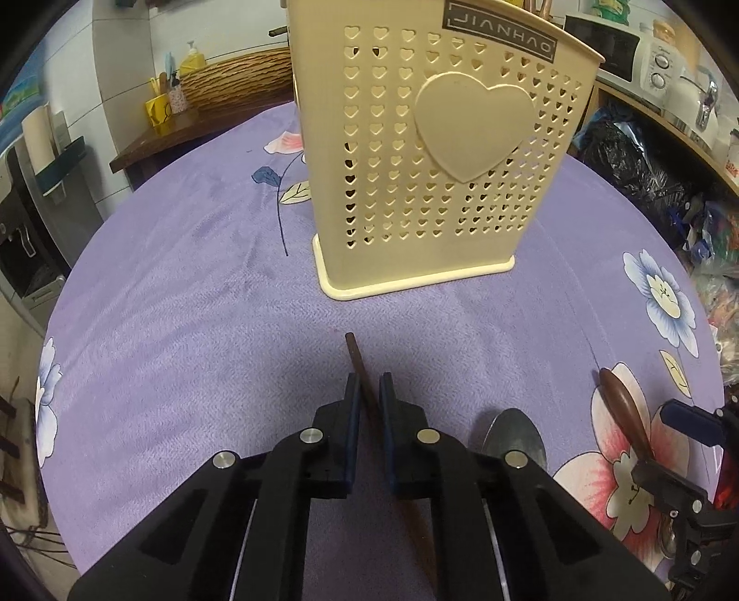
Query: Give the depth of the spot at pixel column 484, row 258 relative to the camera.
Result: Approx. 16.5 centimetres
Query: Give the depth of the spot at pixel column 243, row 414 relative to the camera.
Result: Approx. 11.8 centimetres
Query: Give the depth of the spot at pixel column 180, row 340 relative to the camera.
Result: Approx. 13.8 centimetres
